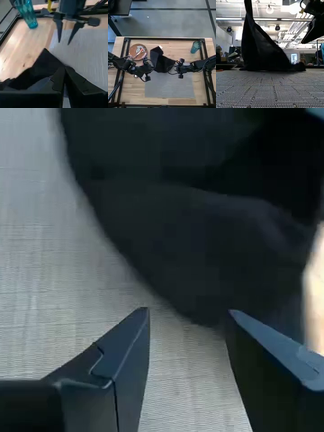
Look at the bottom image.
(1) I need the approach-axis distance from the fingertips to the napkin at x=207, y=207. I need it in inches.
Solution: 5.4 in
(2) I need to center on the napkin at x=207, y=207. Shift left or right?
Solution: right
